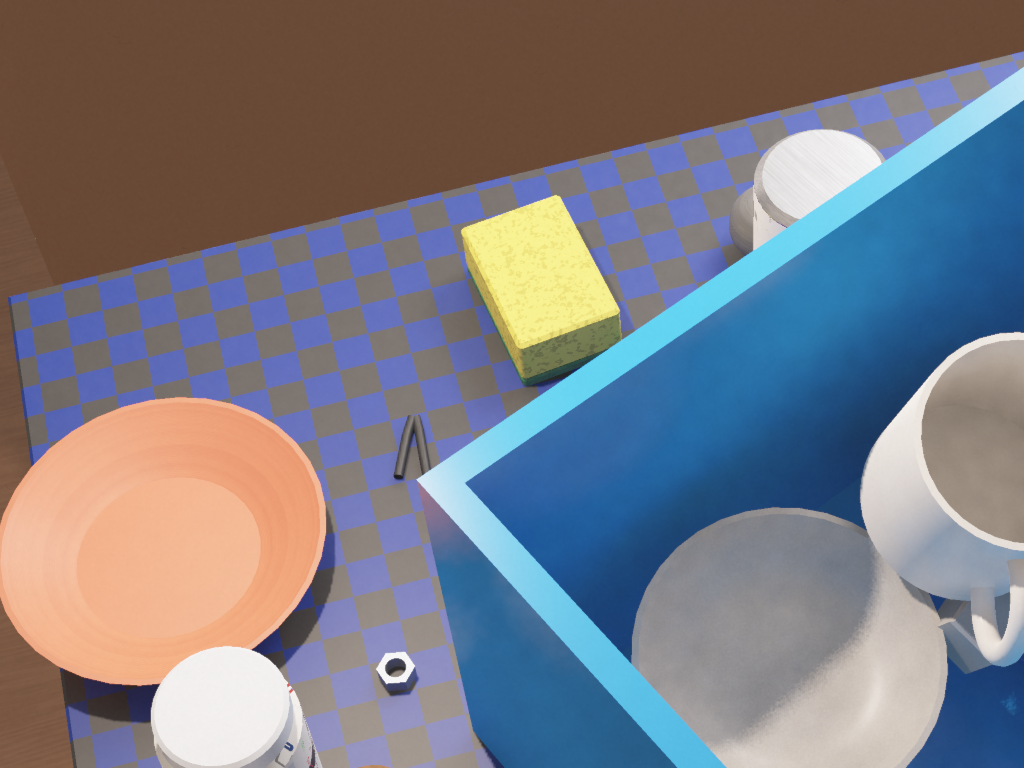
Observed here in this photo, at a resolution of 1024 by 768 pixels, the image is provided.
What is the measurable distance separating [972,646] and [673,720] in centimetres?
20.3

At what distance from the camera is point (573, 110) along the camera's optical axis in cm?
155.7

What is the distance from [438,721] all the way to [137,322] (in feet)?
0.978

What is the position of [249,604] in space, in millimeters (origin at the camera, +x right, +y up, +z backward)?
(-129, -108, -1127)

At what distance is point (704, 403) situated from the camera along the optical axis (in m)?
0.987

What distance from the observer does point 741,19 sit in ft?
5.004

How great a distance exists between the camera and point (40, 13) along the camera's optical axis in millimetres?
1377

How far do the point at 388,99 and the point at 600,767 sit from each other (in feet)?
2.256

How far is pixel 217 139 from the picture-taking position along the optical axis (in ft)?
4.916

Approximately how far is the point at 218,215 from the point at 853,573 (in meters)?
0.674

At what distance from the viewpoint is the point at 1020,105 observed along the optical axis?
0.992 meters

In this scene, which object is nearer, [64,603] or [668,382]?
[668,382]

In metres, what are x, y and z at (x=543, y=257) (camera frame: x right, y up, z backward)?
(0.016, 0.066, -1.198)

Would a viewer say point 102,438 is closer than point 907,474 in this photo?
No

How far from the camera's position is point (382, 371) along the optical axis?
1210mm

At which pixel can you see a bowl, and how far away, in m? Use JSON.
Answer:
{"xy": [792, 644], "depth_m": 1.014}

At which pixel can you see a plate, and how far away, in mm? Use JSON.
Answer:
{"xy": [160, 538], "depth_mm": 1158}

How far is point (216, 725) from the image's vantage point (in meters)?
0.967

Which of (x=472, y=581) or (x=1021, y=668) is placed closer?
(x=472, y=581)
